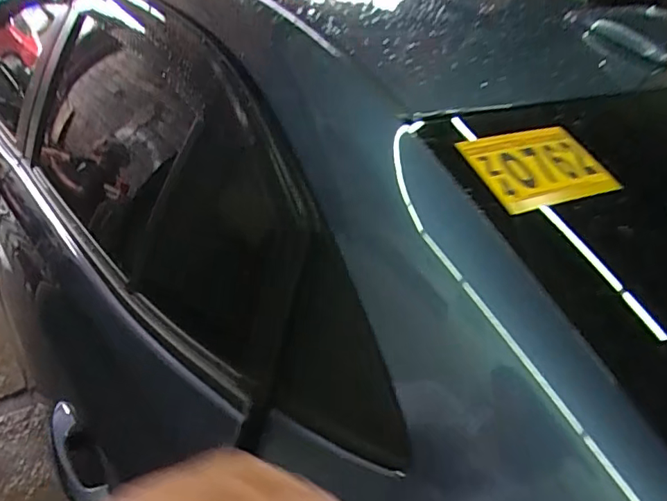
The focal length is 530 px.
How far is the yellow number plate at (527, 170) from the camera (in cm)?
51.6
